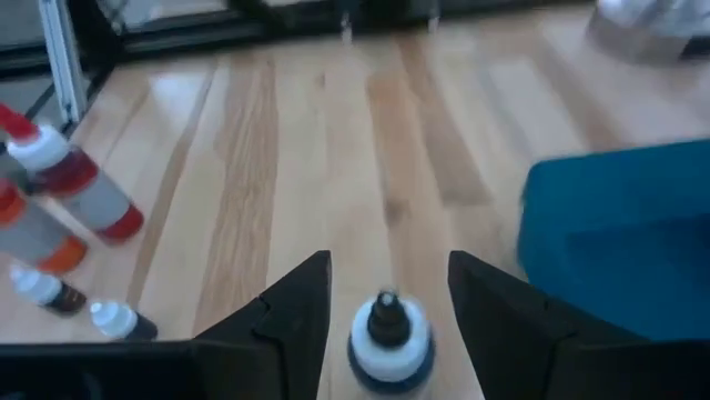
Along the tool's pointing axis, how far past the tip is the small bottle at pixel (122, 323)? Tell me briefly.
Estimated 0.071 meters.

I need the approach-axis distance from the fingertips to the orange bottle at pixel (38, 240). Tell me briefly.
About 0.124 meters along the axis.

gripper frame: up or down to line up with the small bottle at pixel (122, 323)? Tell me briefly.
You'd move down.

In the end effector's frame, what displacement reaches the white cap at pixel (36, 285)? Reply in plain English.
Should be 0.210 meters to the left, 0.070 meters down and 0.093 meters forward.

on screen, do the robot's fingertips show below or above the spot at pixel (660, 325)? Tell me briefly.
The robot's fingertips appear above the spot at pixel (660, 325) in the photo.

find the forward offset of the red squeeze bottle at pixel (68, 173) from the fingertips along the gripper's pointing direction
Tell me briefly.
That'd be 0.127 meters.

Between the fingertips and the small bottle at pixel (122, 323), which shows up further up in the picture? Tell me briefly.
In the picture, the fingertips appear further up.

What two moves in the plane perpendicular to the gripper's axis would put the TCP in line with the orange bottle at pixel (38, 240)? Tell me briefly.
You'd move 0.230 meters to the left and 0.055 meters down.

